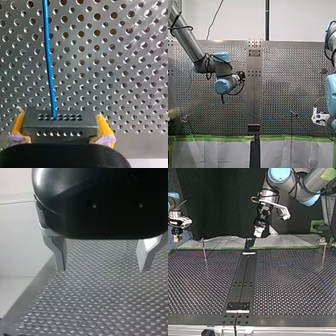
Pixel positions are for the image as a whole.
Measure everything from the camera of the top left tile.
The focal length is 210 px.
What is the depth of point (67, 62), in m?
0.299
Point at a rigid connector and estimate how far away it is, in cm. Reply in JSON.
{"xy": [59, 121], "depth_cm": 11.9}
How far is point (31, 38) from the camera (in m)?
0.279
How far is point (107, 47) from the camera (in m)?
0.279
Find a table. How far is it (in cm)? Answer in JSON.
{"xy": [136, 69], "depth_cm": 29.3}
